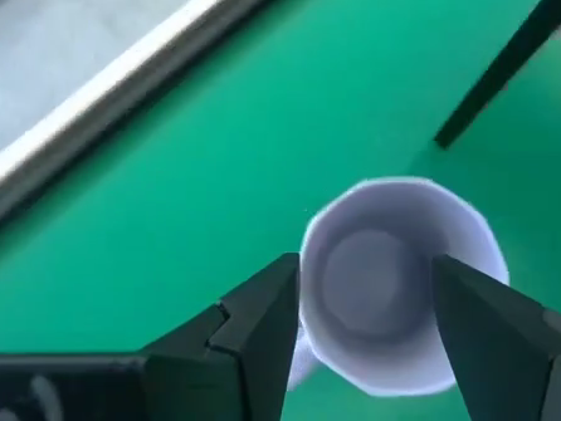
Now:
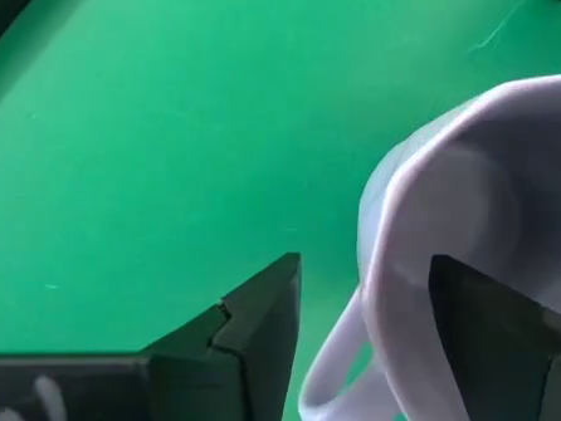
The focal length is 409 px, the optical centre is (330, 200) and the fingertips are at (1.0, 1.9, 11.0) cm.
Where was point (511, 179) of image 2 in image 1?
[417, 257]
